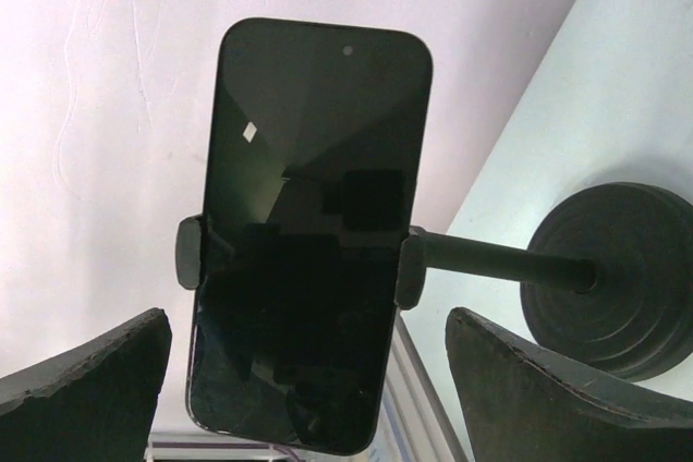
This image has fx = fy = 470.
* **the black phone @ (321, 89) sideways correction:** right: 0.5 centimeters
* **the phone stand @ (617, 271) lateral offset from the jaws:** right: 16.6 centimeters
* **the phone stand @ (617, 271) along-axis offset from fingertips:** 7.3 centimeters
